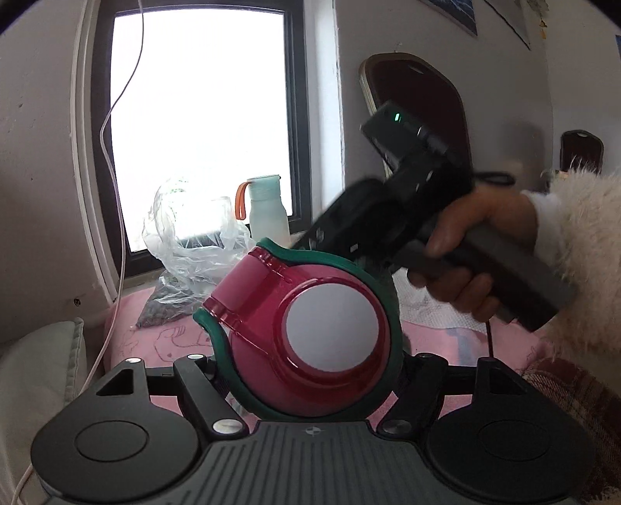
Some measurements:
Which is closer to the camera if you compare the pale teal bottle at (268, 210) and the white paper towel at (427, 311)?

white paper towel

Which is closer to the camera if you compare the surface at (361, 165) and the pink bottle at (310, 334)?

pink bottle at (310, 334)

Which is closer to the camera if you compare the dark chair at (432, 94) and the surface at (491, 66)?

dark chair at (432, 94)

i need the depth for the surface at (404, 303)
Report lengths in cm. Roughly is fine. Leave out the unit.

38

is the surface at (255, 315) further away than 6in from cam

No.

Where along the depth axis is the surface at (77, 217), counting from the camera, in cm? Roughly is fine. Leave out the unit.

34

